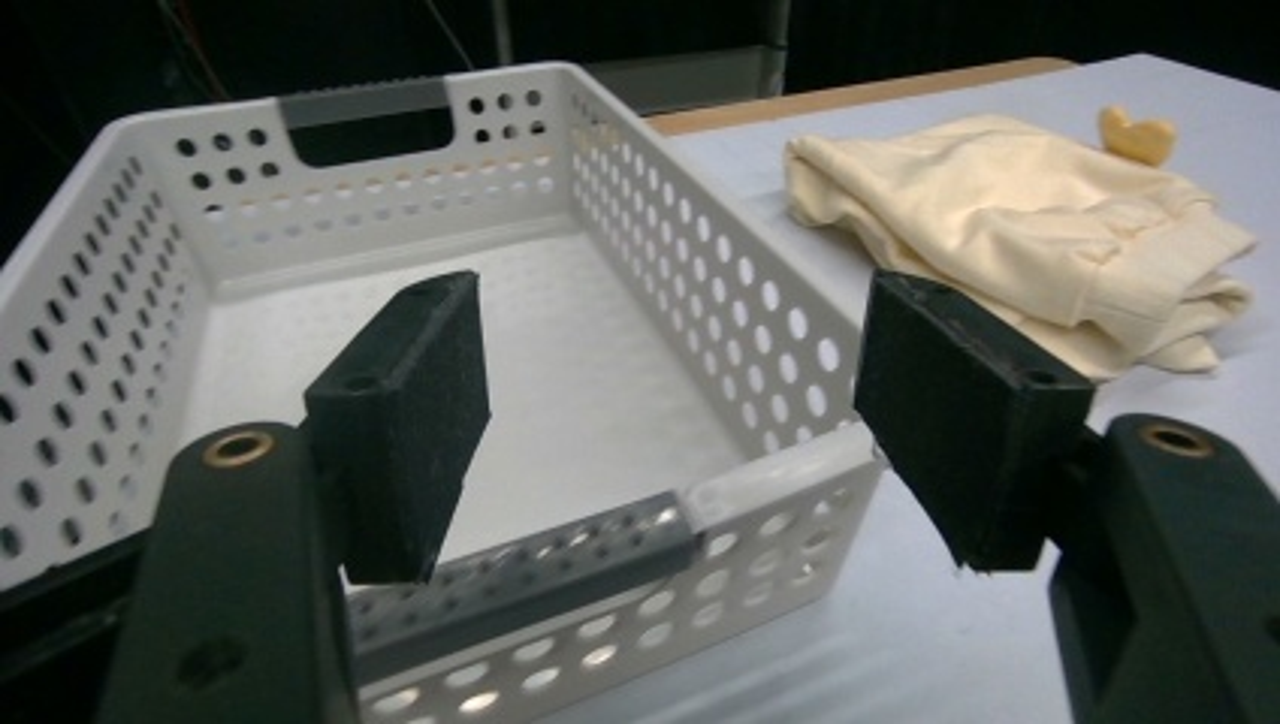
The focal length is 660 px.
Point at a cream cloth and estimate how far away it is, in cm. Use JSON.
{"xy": [1073, 233], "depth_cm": 27.0}
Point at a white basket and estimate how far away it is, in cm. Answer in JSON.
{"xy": [209, 257], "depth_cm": 31.6}
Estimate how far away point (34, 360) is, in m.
0.175
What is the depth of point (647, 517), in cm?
11.5
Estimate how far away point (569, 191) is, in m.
0.367
